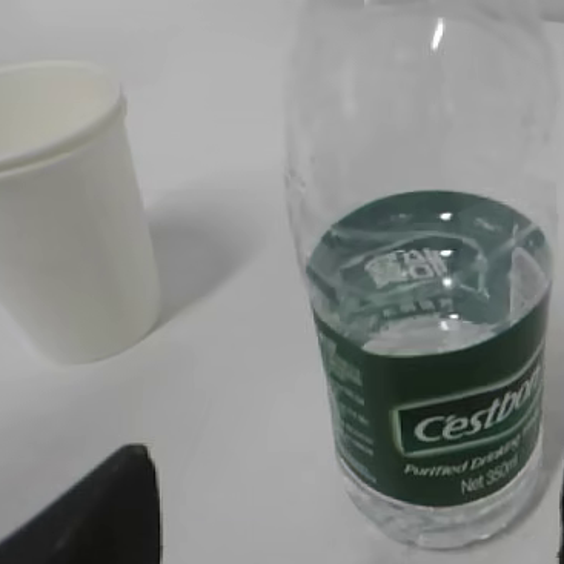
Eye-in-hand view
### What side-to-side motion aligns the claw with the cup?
left 0.097 m

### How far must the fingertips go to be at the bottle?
around 0.042 m

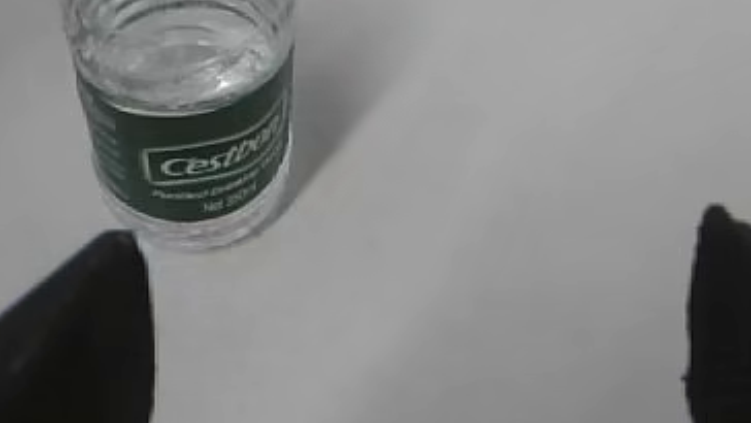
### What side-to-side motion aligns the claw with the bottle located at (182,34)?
left 0.054 m

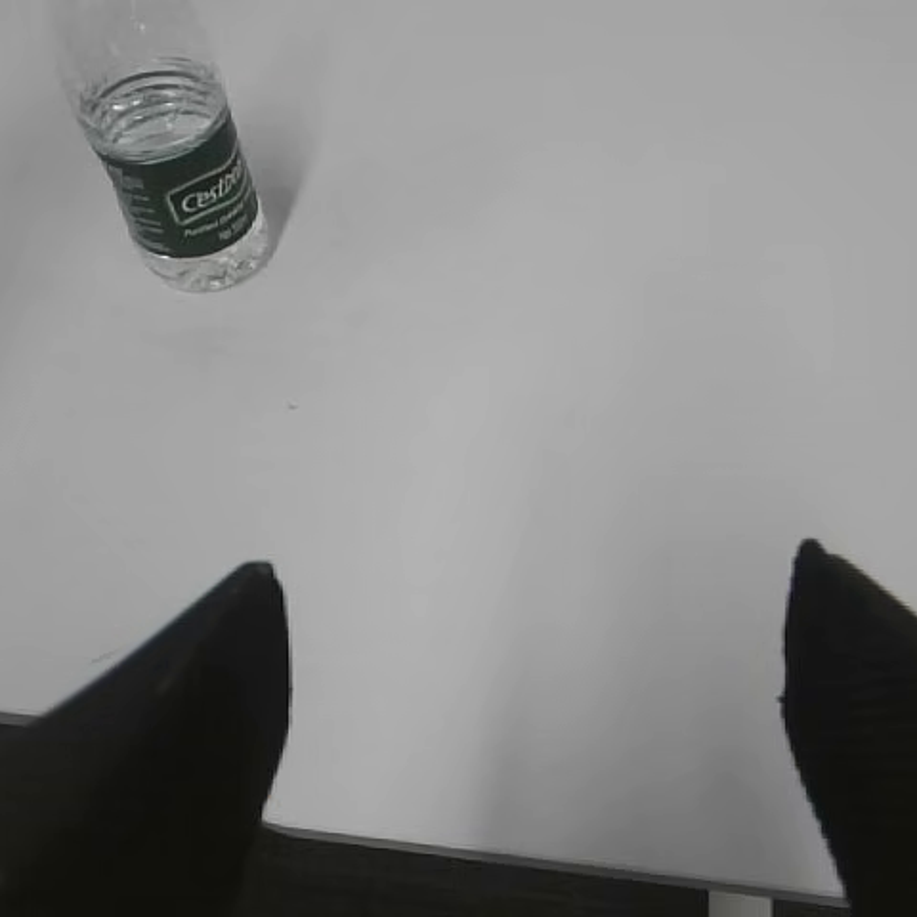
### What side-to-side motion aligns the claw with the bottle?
left 0.136 m

